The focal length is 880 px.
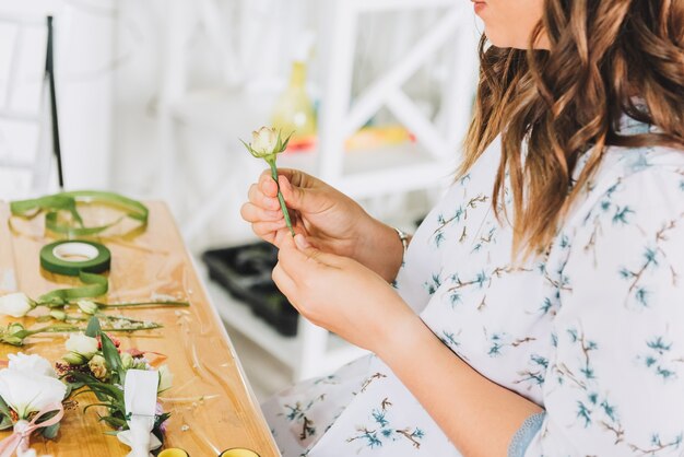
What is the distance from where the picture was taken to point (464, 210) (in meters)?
0.99

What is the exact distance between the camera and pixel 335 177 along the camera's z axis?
79.4 inches

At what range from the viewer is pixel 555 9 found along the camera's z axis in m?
0.81

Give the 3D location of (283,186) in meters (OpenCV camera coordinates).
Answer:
(-0.07, -0.05, 1.06)

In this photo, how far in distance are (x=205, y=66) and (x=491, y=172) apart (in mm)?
1629

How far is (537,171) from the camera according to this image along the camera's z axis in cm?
83

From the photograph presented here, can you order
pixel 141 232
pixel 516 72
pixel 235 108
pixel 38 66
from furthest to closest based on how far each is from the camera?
pixel 235 108
pixel 38 66
pixel 141 232
pixel 516 72

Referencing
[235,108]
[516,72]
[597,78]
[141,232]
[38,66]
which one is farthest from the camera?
[235,108]

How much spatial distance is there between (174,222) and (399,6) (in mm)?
923

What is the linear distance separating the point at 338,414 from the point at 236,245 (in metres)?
1.48

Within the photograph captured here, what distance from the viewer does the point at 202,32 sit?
2395 mm

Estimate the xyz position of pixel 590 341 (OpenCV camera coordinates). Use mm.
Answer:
(213, 97, 755)

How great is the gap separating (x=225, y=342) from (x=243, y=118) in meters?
1.31

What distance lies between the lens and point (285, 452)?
1095mm

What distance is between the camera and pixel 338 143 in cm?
199

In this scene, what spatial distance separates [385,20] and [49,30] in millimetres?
1157

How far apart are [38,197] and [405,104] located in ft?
3.60

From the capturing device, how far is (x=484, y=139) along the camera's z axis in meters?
1.07

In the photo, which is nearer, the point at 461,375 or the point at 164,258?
the point at 461,375

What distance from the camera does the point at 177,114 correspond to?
2.29 metres

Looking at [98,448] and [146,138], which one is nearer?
[98,448]

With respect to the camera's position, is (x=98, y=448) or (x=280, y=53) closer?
(x=98, y=448)

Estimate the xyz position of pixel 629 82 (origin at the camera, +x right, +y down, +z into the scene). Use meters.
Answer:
(0.27, -0.14, 0.82)
